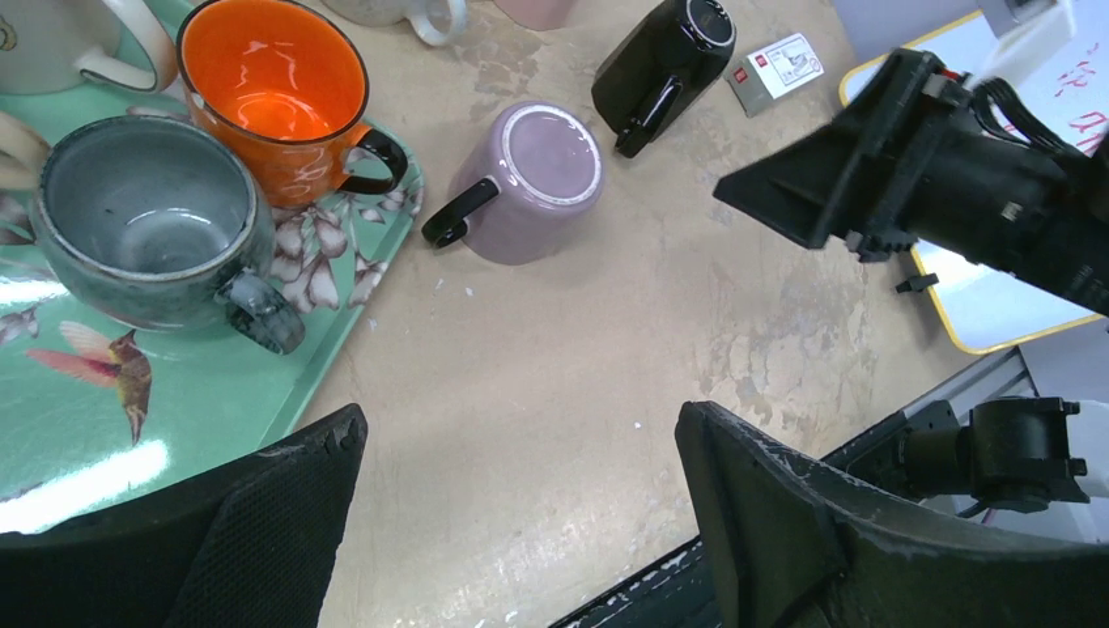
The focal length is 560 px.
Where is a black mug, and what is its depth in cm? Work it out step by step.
Location: (671, 58)
Edges: (628, 36), (692, 101)
Span in the image = sqrt((692 - 628)^2 + (101 - 36)^2) = 91 px
True span ≈ 7.4 cm
Depth = focal length * true span / span in the image = 560 * 7.4 / 91 = 45.5 cm
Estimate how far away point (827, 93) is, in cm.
67.7
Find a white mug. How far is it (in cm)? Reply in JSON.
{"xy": [59, 33], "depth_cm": 28.0}
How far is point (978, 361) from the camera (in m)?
0.678
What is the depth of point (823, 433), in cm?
53.0
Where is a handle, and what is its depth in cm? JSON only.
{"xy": [445, 229], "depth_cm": 35.4}
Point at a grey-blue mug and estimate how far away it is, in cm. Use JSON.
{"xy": [152, 219], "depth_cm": 31.1}
